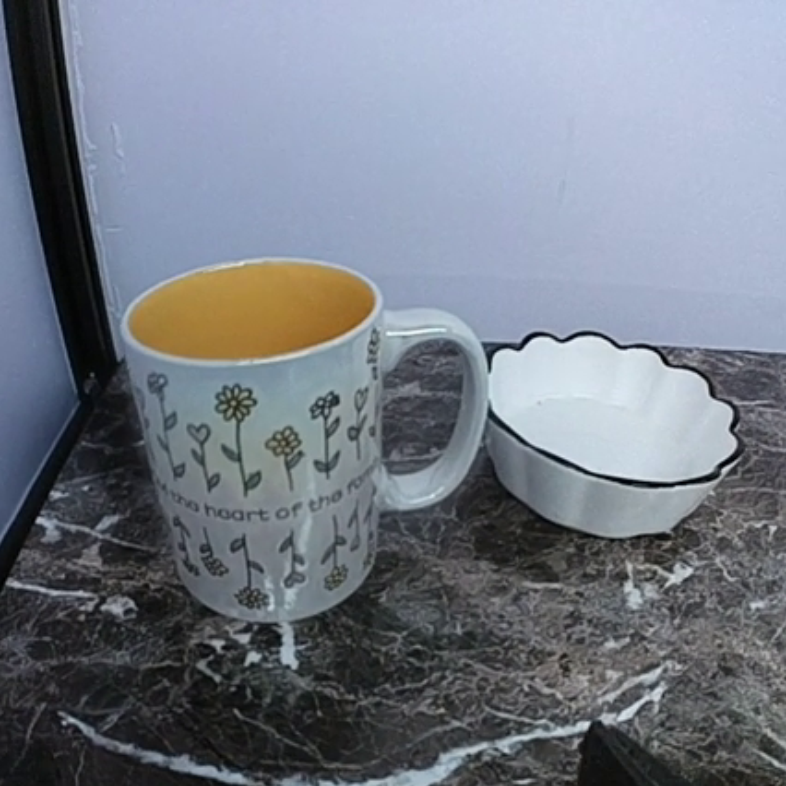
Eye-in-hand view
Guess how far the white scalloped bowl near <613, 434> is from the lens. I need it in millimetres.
approximately 322 millimetres
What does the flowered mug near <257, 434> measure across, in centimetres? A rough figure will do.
approximately 13 centimetres
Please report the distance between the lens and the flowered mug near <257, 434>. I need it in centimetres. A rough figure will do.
approximately 18 centimetres
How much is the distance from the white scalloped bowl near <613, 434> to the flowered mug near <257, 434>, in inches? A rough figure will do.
approximately 9 inches
